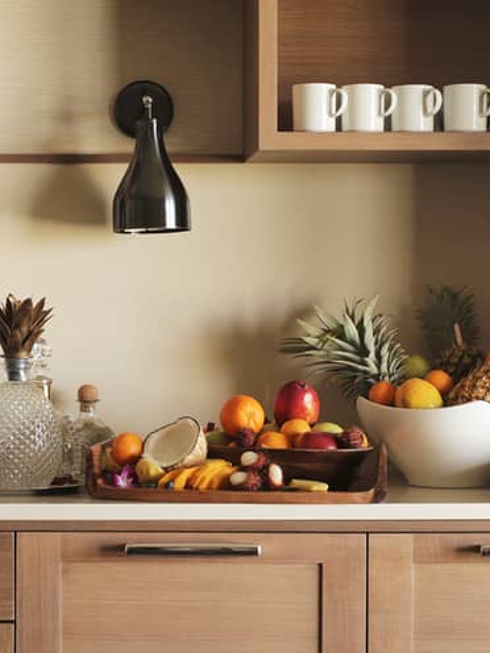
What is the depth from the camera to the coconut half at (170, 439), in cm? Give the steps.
Edges: (143, 444), (207, 443)
Real size across the line of sight ~ 11.9 cm
Apparent size = sqrt((207 - 143)**2 + (444 - 443)**2) = 64 px
Focal length ~ 1250 px
Distance from the camera = focal length * real size / apparent size = 1250 * 11.9 / 64 = 232.4 cm
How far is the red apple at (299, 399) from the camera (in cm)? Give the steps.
Edges: (273, 402), (320, 402)
Real size across the line of sight ~ 9.2 cm
Apparent size = 320 - 273 = 47 px
Distance from the camera = focal length * real size / apparent size = 1250 * 9.2 / 47 = 244.7 cm
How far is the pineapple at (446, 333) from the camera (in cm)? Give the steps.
Edges: (440, 285), (456, 381)
Real size across the line of sight ~ 20.8 cm
Apparent size = sqrt((456 - 440)**2 + (381 - 285)**2) = 97 px
Distance from the camera = focal length * real size / apparent size = 1250 * 20.8 / 97 = 268.0 cm
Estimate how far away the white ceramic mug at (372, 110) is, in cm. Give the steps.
Edges: (344, 107), (395, 107)
Real size across the line of sight ~ 10.1 cm
Apparent size = 395 - 344 = 51 px
Distance from the camera = focal length * real size / apparent size = 1250 * 10.1 / 51 = 247.5 cm
